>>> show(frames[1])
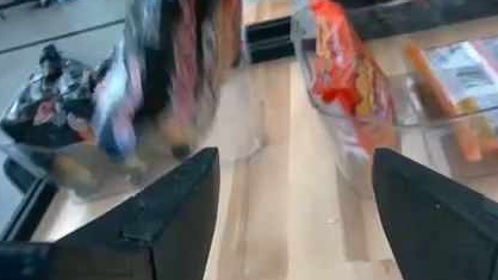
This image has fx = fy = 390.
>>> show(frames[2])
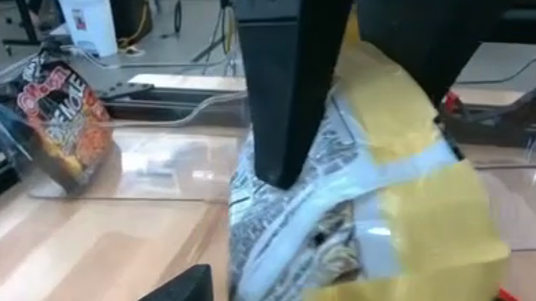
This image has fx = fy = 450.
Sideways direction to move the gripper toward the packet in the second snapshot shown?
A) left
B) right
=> A
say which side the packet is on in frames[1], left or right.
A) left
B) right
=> B
